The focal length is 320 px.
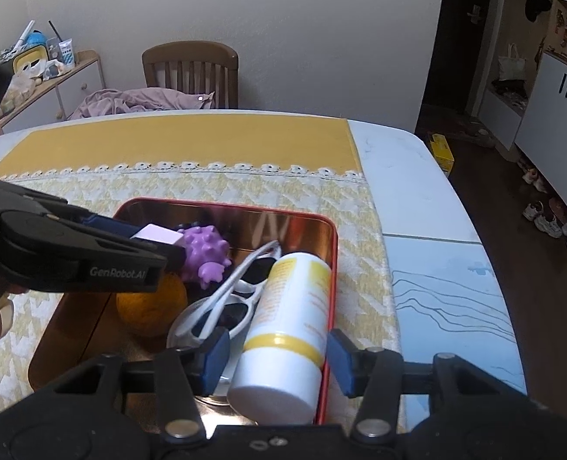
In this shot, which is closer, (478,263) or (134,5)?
(478,263)

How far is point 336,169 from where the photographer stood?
0.403 metres

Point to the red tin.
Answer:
(330, 242)

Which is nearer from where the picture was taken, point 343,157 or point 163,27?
point 343,157

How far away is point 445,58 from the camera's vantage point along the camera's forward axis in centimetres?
223.1

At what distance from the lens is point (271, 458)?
46 millimetres

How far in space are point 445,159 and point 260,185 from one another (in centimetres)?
119.9

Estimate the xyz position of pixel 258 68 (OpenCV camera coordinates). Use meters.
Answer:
(-0.089, -0.591, 1.078)

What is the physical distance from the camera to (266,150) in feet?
1.406

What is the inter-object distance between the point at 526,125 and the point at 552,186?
514mm

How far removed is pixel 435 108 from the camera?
2.454 m

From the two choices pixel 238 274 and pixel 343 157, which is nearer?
pixel 238 274

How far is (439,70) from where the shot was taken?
231.4 cm

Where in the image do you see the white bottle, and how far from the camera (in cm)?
[291,324], 14.3 cm

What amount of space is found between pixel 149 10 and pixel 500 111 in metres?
2.517

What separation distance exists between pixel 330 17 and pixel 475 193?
1.296 meters

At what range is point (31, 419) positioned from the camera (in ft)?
0.140

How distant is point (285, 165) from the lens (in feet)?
1.323

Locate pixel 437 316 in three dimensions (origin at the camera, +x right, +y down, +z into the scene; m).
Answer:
(0.136, 0.073, 0.255)

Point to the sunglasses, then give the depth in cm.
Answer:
[226,307], 19.6 cm
